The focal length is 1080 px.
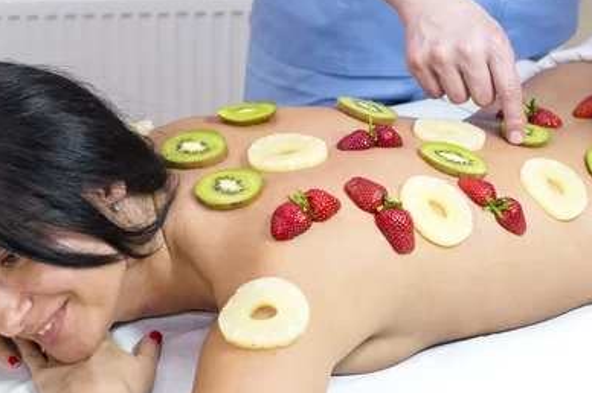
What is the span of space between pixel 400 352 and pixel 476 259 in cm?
15

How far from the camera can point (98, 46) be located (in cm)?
300

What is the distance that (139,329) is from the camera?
1456 millimetres

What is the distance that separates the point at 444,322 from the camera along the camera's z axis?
4.37 feet

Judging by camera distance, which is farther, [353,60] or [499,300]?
[353,60]

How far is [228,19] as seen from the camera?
301 centimetres

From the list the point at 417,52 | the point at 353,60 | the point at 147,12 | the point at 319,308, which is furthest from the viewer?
the point at 147,12

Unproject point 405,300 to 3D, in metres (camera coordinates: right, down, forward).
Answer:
(0.13, 0.12, 1.29)

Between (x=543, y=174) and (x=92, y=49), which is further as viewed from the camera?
(x=92, y=49)

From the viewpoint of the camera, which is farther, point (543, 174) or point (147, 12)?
point (147, 12)

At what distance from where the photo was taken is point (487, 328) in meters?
1.37

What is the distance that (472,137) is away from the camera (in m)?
1.47

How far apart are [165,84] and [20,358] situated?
70.3 inches

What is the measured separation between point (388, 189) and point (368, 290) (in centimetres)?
15

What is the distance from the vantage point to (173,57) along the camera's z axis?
305 cm

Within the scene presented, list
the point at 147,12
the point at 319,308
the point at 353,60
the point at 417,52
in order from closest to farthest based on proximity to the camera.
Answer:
the point at 319,308, the point at 417,52, the point at 353,60, the point at 147,12

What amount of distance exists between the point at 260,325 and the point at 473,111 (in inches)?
29.7

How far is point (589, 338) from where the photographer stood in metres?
1.35

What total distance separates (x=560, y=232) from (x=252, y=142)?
1.39 ft

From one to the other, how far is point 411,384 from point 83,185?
0.45 metres

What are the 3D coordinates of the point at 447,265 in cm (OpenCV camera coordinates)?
(18, 8, 131)

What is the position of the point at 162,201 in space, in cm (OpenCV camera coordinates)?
(-17, 1, 137)

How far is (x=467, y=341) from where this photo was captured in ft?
4.49
